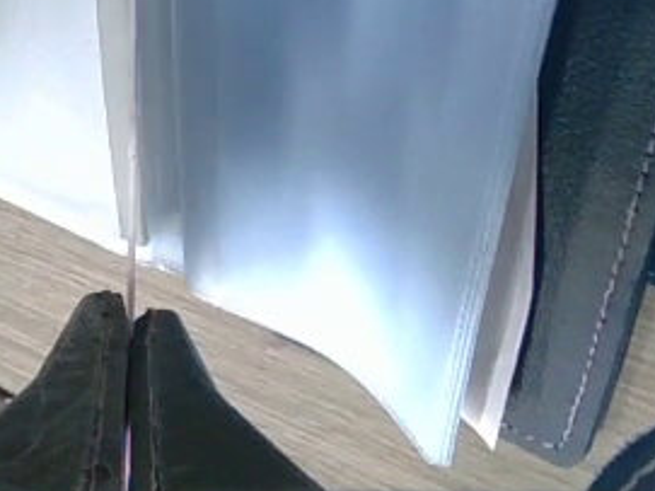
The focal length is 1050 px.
distance from camera to the point at (218, 76)? A rough figure will do. Answer in a sentence.
The point at (218, 76) appears at a camera distance of 17cm.

Based on this photo, what's the distance between the point at (605, 419) and the point at (559, 90)? A rough figure will do. Answer in a sentence.
From the point at (605, 419) to the point at (559, 90) it is 7cm.

How far away does the point at (605, 419) sit from the point where this was shot? A rough figure will do. Answer in a sentence.
The distance between the lens and the point at (605, 419) is 18cm.

For this image, determine the depth of the point at (373, 303). A rough figure will do. Answer in a sentence.
The picture puts the point at (373, 303) at a depth of 17cm.

Please identify which of the point at (361, 373) and the point at (64, 436) is nearest the camera. Answer in a sentence.
Comparing the point at (361, 373) and the point at (64, 436), the smaller distance from the camera belongs to the point at (64, 436).

What's the depth of the point at (557, 59) in this frame? A rough figure will do. Answer in a sentence.
The z-distance from the camera to the point at (557, 59) is 13cm.

Estimate the camera's range to the point at (559, 90). A rough figure will do. Answer in a sentence.
Seen from the camera, the point at (559, 90) lies at a depth of 13cm.

